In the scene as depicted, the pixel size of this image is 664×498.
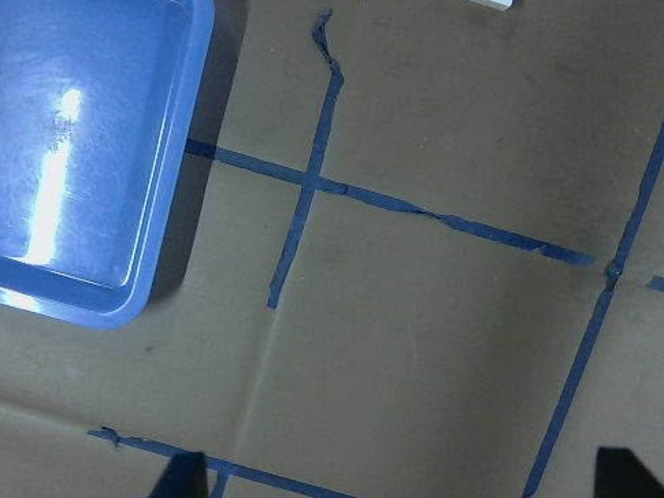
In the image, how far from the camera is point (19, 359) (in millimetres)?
506

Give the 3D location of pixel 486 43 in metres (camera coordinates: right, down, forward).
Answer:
(0.110, -0.147, 0.442)

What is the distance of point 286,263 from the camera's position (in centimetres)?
48.1

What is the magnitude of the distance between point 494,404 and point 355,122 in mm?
244

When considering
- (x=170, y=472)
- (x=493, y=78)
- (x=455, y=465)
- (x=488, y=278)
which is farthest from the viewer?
(x=455, y=465)

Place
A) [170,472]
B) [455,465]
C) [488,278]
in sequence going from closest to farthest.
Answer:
[170,472]
[488,278]
[455,465]

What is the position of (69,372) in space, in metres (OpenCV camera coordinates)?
(-0.206, 0.097, 0.506)

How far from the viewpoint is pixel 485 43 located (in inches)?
17.41

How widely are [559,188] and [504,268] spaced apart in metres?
0.072

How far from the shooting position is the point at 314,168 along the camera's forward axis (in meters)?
0.466

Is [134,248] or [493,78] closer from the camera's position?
[493,78]

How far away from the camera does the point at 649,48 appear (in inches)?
17.20

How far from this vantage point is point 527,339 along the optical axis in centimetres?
48.3

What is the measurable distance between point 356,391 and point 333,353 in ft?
0.119

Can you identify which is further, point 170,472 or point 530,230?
point 530,230

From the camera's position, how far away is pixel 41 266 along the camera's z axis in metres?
0.489

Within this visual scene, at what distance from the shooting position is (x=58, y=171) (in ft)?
1.556

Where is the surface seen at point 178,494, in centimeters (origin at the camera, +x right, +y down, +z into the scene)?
(-3.0, 4.8, 12.7)

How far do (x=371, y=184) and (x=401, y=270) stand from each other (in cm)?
6.9

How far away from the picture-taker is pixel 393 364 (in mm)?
492

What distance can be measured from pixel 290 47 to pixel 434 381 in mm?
274

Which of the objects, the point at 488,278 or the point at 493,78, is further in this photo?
the point at 488,278

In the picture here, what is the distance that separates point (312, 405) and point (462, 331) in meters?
0.131
